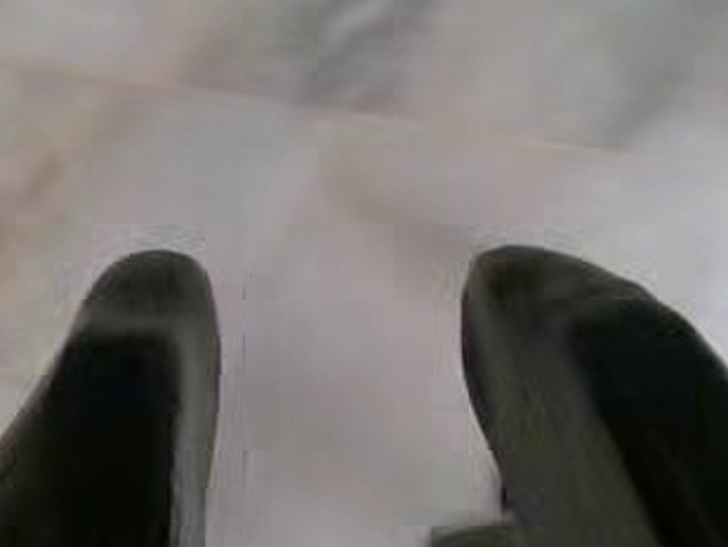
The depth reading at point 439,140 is 680 mm.
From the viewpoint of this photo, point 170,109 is 740 mm away.
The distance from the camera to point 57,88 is 755 mm.
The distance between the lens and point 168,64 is 747 mm.
